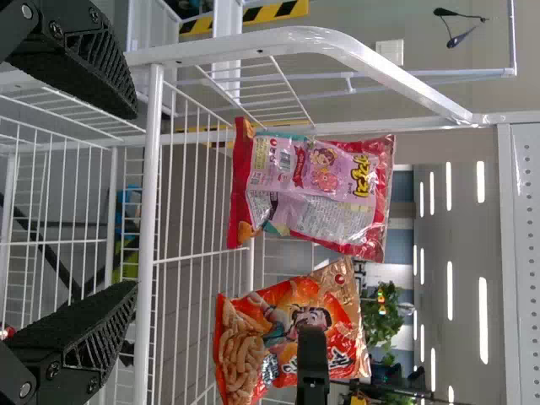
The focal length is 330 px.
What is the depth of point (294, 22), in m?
1.63
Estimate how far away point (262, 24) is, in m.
1.67
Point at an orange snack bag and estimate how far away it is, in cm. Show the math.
Location: (257, 325)
Endpoints: (213, 350), (360, 316)
Size in the image = sqrt((360 - 213)^2 + (350 - 316)^2) = 151 px
True size: about 19.5 cm
Depth = focal length * true size / size in the image = 330 * 19.5 / 151 = 42.6 cm
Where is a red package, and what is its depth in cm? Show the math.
Location: (317, 191)
Endpoints: (233, 182), (389, 197)
Size in the image = sqrt((389 - 233)^2 + (197 - 182)^2) = 157 px
True size: about 21.5 cm
Depth = focal length * true size / size in the image = 330 * 21.5 / 157 = 45.2 cm
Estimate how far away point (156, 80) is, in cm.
29.2
